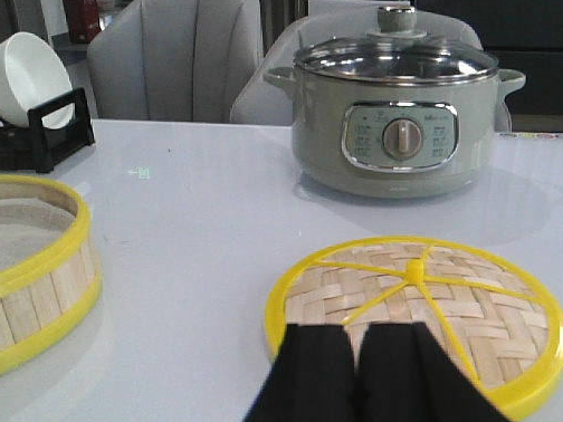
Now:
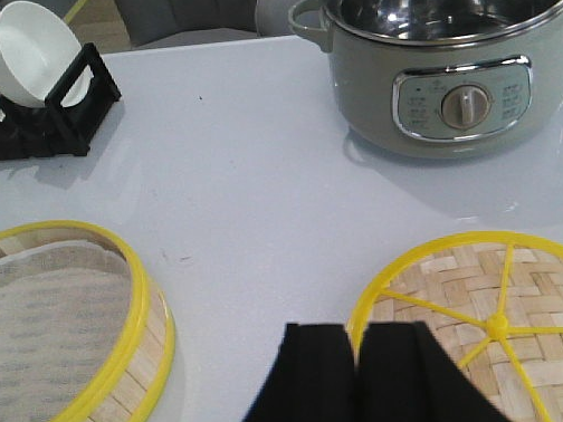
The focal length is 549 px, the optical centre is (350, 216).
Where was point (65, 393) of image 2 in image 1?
out of view
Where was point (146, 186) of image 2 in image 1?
[101, 196]
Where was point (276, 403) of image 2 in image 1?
on the gripper
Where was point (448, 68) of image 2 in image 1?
[391, 102]
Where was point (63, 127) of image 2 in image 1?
[36, 140]
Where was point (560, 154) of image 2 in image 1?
[481, 207]
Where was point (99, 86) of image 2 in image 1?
[78, 126]
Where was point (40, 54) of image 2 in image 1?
[33, 85]
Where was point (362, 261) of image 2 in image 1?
[297, 256]
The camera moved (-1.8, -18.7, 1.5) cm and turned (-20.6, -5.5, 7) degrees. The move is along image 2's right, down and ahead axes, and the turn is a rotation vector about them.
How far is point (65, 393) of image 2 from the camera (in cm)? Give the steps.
Match in image 1: out of view, so can't triangulate
Depth ≈ 40.9 cm
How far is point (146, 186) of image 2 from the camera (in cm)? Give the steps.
Match in image 1: (101, 196)
Lens distortion: small
Without the rotation = (101, 196) rotated by (20.6, 5.5, -7) degrees = (135, 22)
Disparity in y = 22 - 186 = -164 px
Pixels from centre = 22 - 216 = -194 px
Depth = (focal length × move down - pixels from centre × move ahead) / disparity = (549 × (-18.7) - (-194) × 1.5) / (-164) = (-10266.3 - (-291)) / (-164) = -9975.3 / (-164) = 60.8 cm
